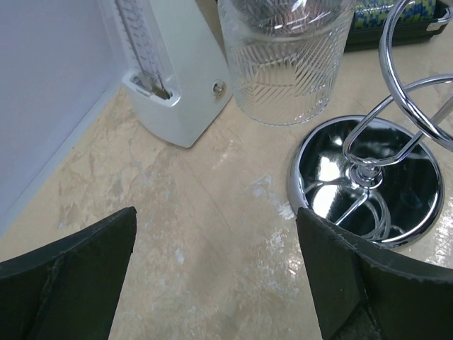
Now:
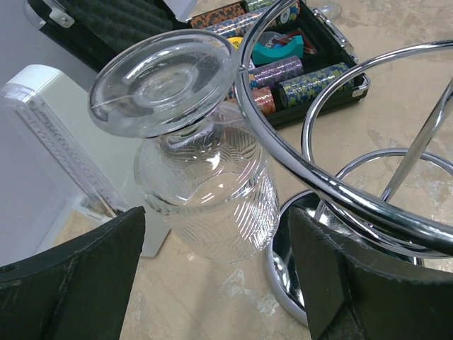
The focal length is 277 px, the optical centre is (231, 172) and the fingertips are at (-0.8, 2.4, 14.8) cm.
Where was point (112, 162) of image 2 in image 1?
[174, 35]
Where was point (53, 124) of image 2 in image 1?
out of view
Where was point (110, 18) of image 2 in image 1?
out of view
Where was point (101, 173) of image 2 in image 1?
[162, 43]
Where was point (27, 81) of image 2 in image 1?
out of view
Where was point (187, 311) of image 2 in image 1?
[212, 199]
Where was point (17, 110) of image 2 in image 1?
out of view
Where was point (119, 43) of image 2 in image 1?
out of view
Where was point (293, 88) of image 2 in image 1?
[365, 8]
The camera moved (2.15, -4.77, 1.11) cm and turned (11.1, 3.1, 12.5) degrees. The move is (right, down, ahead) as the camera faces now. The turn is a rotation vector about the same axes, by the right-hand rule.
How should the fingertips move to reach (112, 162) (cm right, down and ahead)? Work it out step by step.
Same point in image 1: (174, 35)
Lens distortion: small
Without the rotation = (174, 35) rotated by (-11.1, -3.1, -12.5) degrees = (141, 111)
Parallax in y = 111 - 162 = -51 px
Pixels from centre = 111 - 172 = -61 px
Depth = (focal length × move down - pixels from centre × move ahead) / parallax = (277 × (-4.77) - (-61) × 1.11) / (-51) = (-1321.29 - (-67.71)) / (-51) = -1253.58 / (-51) = 24.6 cm
Right of the camera = (x - centre x) × depth / focal length = (112 - 231) × 24.6 / 277 = -10.6 cm
Down from the camera = (y - centre y) × depth / focal length = (162 - 172) × 24.6 / 277 = -0.9 cm
Offset = (right, down, depth) - fingertips = (-10.6, -0.9, 24.6) - (-0.8, 2.4, 14.8) = (-9.8, -3.3, 9.8) cm
If I closed now, would that point be between the fingertips? no
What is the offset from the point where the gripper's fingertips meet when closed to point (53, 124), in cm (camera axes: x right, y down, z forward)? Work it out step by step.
Same point in image 1: out of view, so can't triangulate
Depth ≈ 19.7 cm
Right of the camera ≈ -12.8 cm
Down from the camera ≈ -3.5 cm
Offset = (right, down, depth) - fingertips = (-12.8, -3.5, 19.7) - (-0.8, 2.4, 14.8) = (-12.0, -5.9, 4.9) cm
If I closed now, would that point be between the fingertips? no
